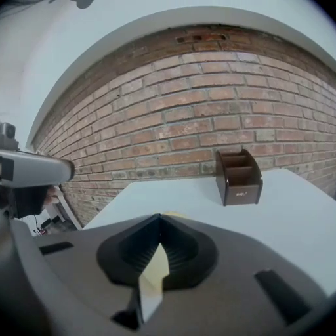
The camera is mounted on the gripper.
What's the depth to the brick wall located at column 220, row 111?
1: 27.3 inches 2: 12.7 inches
Answer:
2: 12.7 inches
Let me know the depth of the spot at pixel column 244, row 174.
1: 9.2 inches 2: 13.0 inches
Answer:
1: 9.2 inches
Please report the distance between the lens and the spot at pixel column 170, row 104.
1: 3.1 inches 2: 13.7 inches 3: 5.1 inches 4: 8.4 inches
Answer:
2: 13.7 inches
